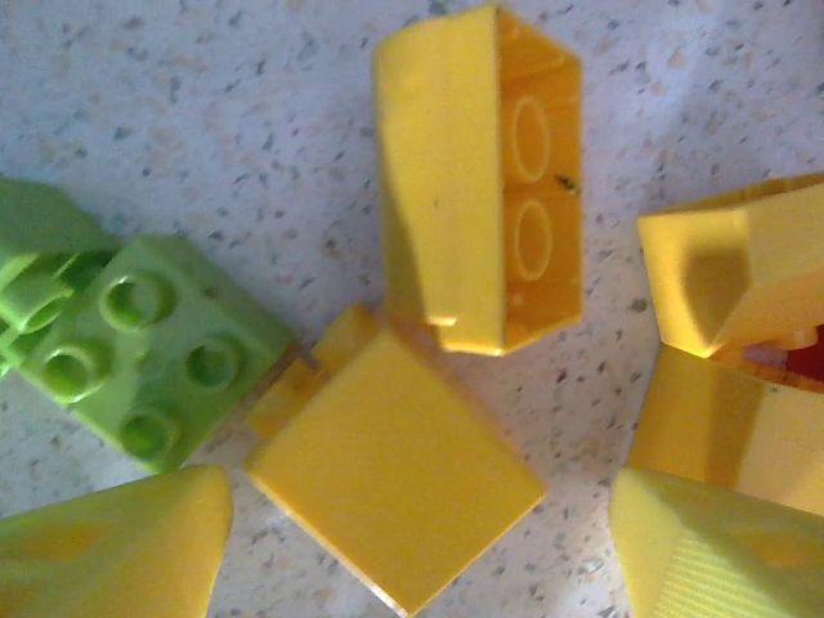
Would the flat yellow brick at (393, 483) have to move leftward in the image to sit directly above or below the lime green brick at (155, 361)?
Yes
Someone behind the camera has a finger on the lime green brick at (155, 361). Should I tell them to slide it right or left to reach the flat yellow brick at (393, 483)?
Right
